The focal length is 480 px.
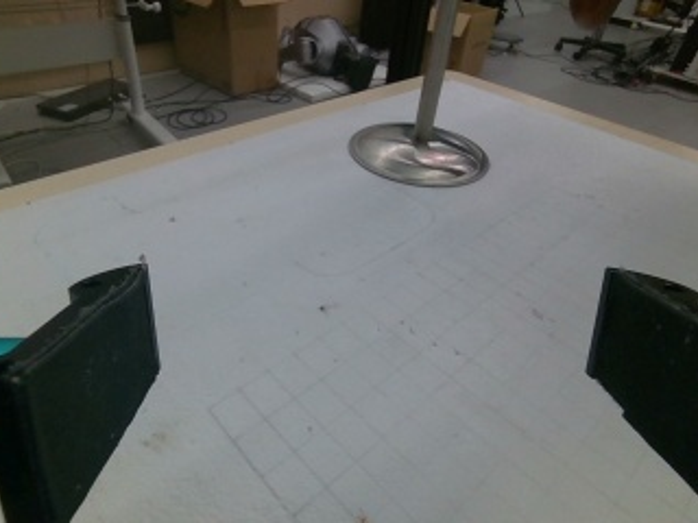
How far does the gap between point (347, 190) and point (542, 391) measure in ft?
0.798

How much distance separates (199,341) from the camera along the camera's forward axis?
28.4cm

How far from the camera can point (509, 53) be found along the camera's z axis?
11.305 ft

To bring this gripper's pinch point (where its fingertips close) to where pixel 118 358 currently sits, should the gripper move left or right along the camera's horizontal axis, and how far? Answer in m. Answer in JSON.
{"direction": "left", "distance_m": 0.041}

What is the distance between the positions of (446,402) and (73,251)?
0.922ft

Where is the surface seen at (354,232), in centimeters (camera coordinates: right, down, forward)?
(0.4, -2.4, 39.0)

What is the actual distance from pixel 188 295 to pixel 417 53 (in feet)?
4.878

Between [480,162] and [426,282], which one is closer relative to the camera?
[426,282]

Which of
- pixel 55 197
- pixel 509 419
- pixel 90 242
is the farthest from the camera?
pixel 55 197

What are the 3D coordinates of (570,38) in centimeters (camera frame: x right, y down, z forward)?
(159.2, -161.4, 347.8)

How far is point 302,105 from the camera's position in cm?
233.4

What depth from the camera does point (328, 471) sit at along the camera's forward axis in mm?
228

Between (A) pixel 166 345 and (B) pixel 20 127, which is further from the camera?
(B) pixel 20 127

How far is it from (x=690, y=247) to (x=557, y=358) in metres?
0.214

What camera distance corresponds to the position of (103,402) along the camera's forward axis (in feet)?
0.226

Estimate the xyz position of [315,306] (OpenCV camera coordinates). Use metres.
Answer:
(-0.023, 0.030, 0.318)

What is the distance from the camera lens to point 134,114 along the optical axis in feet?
6.248

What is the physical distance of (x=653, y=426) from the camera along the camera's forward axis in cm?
8.3

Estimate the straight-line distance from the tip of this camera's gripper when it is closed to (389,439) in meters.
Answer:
0.157

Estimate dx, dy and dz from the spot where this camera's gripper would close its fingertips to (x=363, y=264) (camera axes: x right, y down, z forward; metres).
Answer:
(0.006, -0.005, 0.244)

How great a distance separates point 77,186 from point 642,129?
2.747 m

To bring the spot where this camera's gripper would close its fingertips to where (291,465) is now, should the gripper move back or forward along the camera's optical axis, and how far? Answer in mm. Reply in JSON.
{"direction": "forward", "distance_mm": 115}

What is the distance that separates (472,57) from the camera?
2760 millimetres

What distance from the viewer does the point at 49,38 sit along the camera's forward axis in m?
1.603

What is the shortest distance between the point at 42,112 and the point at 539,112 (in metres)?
2.141

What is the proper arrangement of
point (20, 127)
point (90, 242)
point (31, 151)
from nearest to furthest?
1. point (90, 242)
2. point (31, 151)
3. point (20, 127)

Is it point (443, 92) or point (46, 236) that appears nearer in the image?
point (46, 236)
